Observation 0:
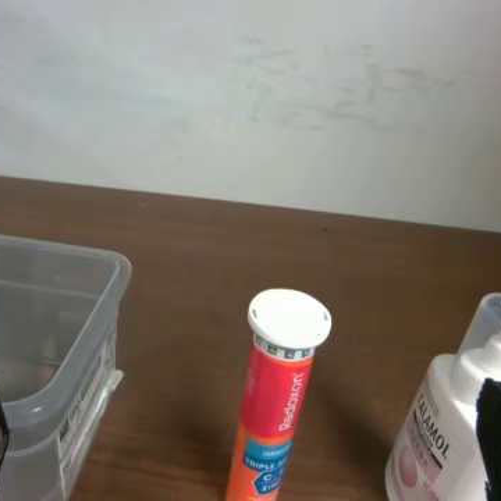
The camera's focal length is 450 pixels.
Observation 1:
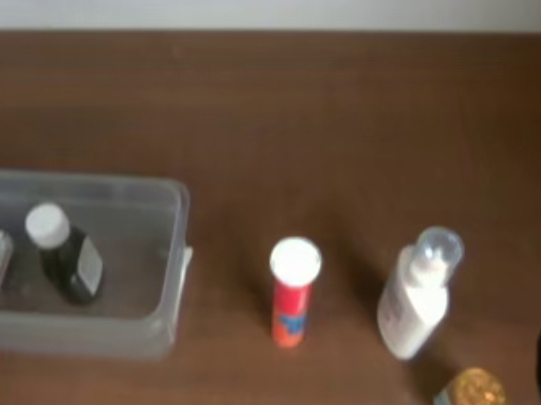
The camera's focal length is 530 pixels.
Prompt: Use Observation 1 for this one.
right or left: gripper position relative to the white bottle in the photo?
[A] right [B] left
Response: [B] left

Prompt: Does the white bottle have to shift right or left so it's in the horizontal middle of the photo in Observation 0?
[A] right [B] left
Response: [B] left

